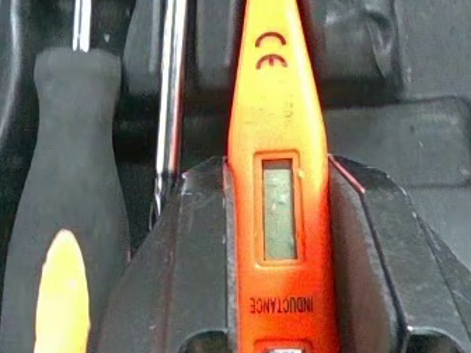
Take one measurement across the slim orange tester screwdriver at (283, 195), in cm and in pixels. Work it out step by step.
Actual span ≈ 1.4 cm
Opposite edges: (234, 197), (326, 194)
Span in pixels = √((326 − 234)² + (197 − 194)²) = 92 px
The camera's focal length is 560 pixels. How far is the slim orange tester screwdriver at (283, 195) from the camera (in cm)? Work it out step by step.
Depth = focal length × actual span ÷ span in pixels = 560 × 1.4 ÷ 92 = 8.5 cm
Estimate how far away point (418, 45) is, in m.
0.118
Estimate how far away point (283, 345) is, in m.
0.078
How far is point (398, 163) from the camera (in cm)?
11.2
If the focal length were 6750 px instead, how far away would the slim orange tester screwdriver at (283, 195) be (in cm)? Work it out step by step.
Depth = focal length × actual span ÷ span in pixels = 6750 × 1.4 ÷ 92 = 102.7 cm
